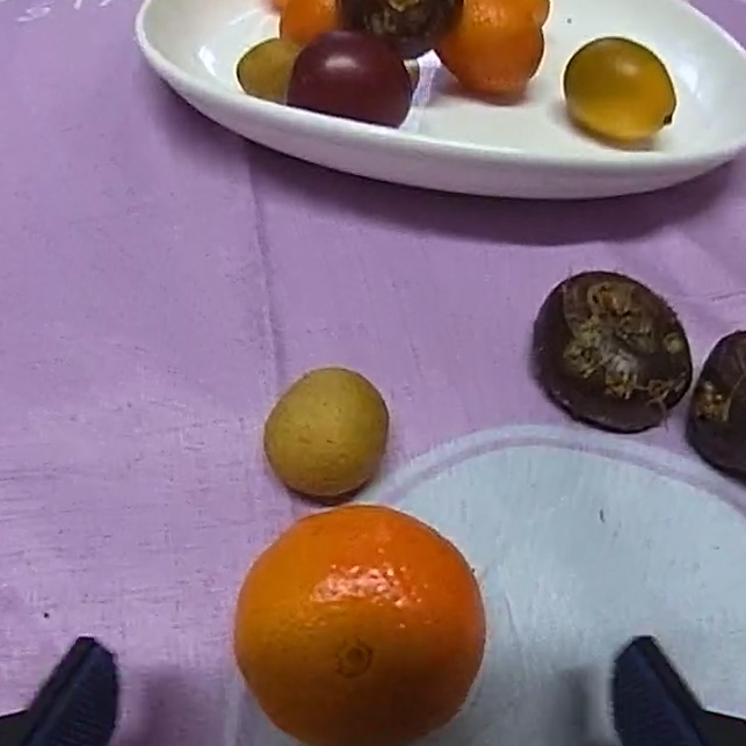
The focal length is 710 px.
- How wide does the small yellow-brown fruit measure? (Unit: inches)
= 1
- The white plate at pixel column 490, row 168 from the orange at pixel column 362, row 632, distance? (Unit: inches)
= 5
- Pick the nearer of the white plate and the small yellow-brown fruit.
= small yellow-brown fruit
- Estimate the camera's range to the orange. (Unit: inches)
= 4
